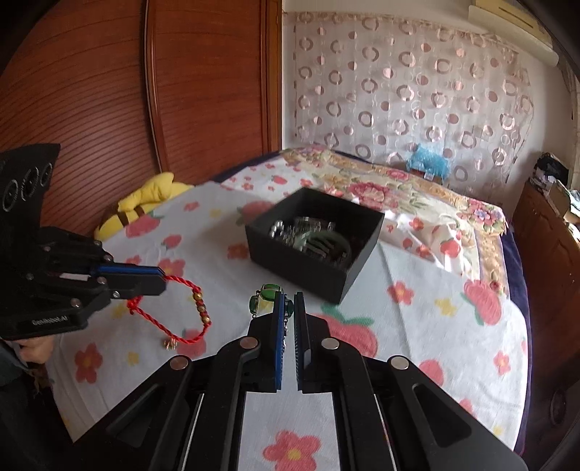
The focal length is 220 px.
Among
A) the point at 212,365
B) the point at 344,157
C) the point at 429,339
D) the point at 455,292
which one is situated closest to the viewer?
the point at 212,365

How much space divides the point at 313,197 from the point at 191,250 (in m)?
0.193

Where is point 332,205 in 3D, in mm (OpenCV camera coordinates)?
(62, -55, 308)

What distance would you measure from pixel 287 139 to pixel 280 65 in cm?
85.4

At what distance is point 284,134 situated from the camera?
2230mm

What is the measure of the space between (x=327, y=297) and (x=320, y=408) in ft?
0.382

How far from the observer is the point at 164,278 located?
0.469ft

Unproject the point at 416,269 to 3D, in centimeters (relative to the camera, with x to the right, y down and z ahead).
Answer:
(17.3, 3.5, 26.8)

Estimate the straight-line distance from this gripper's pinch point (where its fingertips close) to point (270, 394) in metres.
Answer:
0.098

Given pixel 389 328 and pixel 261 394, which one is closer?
pixel 261 394

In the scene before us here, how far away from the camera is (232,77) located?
87.0 centimetres

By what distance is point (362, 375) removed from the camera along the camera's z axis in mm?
61

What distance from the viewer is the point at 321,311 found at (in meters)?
0.227

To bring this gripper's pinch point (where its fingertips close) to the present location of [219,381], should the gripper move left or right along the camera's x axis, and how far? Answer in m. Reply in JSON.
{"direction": "left", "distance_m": 0.023}

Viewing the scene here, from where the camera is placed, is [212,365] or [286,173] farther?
[286,173]

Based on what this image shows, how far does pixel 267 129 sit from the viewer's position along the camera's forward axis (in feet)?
4.169

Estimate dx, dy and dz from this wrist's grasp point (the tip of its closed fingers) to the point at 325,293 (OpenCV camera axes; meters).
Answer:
(0.037, 0.015, 0.099)

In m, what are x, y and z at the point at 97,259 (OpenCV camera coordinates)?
(-0.145, 0.012, 0.122)

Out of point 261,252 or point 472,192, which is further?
point 472,192

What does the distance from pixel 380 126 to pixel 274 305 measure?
205.8 cm

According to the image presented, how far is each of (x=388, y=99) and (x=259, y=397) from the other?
2083 millimetres

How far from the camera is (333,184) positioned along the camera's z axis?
3.518 feet

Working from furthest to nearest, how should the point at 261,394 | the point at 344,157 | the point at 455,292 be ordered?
the point at 344,157
the point at 455,292
the point at 261,394

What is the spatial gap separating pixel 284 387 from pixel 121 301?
228 mm

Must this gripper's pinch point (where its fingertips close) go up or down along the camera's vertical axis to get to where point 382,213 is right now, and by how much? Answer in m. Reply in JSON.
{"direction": "up", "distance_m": 0.076}

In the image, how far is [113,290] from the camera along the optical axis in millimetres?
111

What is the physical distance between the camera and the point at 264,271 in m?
0.271
